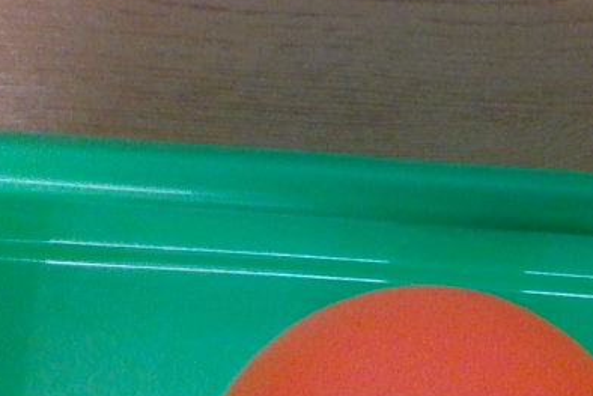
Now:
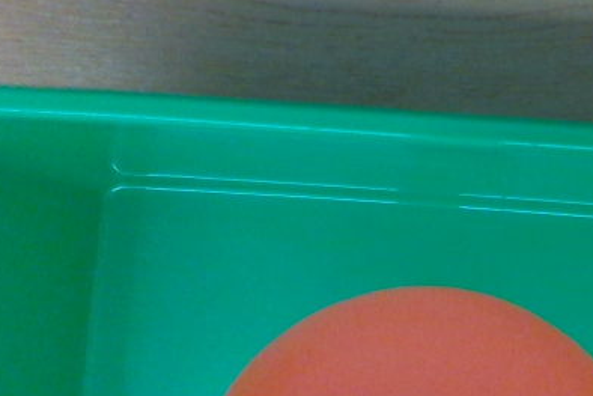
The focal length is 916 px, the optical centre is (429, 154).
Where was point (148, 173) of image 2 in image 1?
[6, 237]
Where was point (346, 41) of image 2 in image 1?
[310, 36]
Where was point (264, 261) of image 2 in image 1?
[183, 370]
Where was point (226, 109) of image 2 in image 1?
[59, 163]
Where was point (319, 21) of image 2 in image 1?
[270, 7]
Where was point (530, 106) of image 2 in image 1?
[586, 134]
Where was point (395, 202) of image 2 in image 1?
[382, 280]
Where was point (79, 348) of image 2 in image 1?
out of view
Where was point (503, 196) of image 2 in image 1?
[546, 272]
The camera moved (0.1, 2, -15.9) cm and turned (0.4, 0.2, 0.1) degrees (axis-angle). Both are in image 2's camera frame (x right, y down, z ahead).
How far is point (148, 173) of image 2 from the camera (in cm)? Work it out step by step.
Same point in image 1: (6, 237)
Lens distortion: small
Corrected for the turn = (6, 237) rotated by (-0.4, -0.2, -0.1) degrees = (2, 244)
Disparity in x = 2 − 148 = -146 px
Pixels from centre = 2 − 429 = -427 px
Depth = (focal length × move right − pixels from centre × move ahead) ÷ disparity = (916 × 0.1 − (-427) × (-15.9)) ÷ (-146) = (91.6 − 6789.3) ÷ (-146) = -6697.7 ÷ (-146) = 45.9 cm
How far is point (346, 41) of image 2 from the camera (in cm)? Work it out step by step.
Same point in image 1: (310, 36)
Lens distortion: small
Corrected for the turn = (310, 36) rotated by (-0.4, -0.2, -0.1) degrees = (307, 43)
Disparity in x = 307 − 346 = -39 px
Pixels from centre = 307 − 429 = -122 px
Depth = (focal length × move right − pixels from centre × move ahead) ÷ disparity = (916 × 0.1 − (-122) × (-15.9)) ÷ (-39) = (91.6 − 1939.8) ÷ (-39) = -1848.2 ÷ (-39) = 47.4 cm
